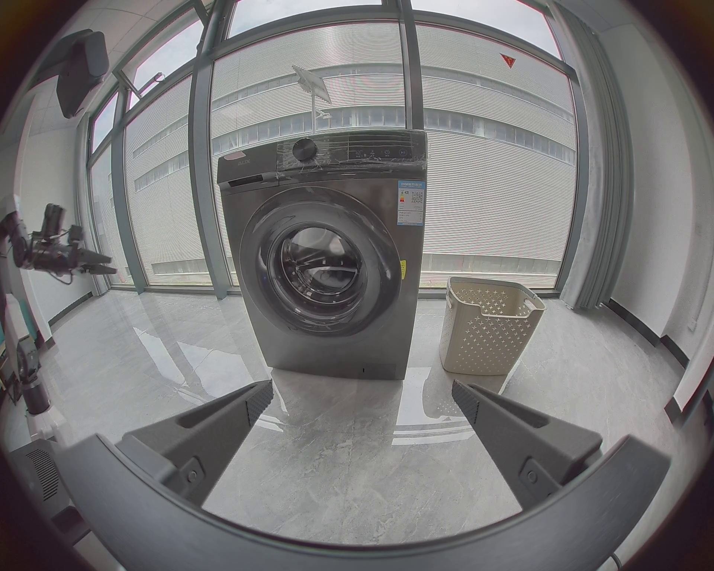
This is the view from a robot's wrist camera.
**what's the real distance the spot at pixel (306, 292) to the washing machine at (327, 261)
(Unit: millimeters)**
It comes to 140 millimeters.

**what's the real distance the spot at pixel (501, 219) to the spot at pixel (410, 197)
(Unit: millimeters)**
It comes to 1104 millimeters.

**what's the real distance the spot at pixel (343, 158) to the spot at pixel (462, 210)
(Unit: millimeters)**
It comes to 1008 millimeters.

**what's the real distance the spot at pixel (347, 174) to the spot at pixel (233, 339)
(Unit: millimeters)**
It comes to 1025 millimeters.

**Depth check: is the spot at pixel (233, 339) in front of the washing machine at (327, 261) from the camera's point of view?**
No.

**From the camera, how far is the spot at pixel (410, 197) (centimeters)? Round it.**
It's 44 centimeters away.

